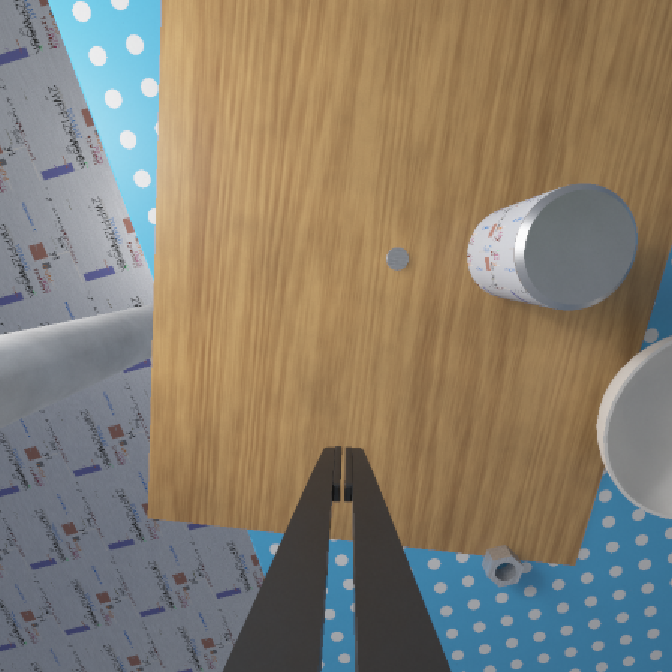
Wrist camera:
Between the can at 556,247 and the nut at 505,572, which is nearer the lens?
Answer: the can
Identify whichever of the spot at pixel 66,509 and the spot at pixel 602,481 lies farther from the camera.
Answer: the spot at pixel 66,509
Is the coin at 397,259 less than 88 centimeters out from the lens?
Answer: yep
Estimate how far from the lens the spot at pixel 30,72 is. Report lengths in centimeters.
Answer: around 113.8 centimeters
